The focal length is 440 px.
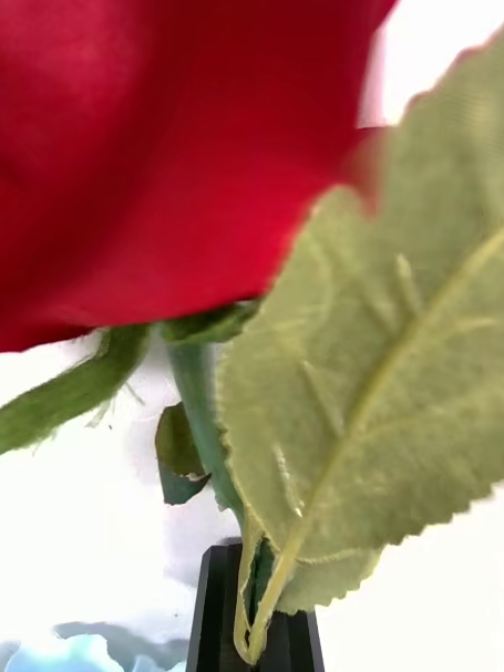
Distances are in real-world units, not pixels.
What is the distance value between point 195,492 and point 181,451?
11mm

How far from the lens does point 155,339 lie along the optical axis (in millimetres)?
82

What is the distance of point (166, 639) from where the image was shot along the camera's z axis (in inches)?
4.13

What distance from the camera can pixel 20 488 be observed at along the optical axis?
93 millimetres

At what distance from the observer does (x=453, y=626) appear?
11.3 centimetres

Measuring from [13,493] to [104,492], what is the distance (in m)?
0.019

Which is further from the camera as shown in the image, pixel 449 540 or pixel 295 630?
pixel 449 540

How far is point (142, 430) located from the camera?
89mm

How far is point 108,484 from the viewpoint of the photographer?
0.310ft

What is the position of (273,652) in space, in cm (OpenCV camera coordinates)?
(0.4, 5.7, 7.7)

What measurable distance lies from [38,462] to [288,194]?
0.075 m

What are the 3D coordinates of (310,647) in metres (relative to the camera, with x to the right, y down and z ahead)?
(0.011, 0.056, 0.077)

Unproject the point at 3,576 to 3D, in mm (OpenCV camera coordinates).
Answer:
(-57, 55, 97)

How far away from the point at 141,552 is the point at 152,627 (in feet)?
0.070

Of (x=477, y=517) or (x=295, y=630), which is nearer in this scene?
(x=295, y=630)

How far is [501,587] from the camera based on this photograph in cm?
11.1

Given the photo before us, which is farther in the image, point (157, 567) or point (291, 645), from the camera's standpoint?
point (157, 567)

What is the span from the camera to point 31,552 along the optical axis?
9.6 cm

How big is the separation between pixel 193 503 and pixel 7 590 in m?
0.048

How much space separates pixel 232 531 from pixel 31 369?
0.188 ft

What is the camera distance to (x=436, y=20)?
79 mm
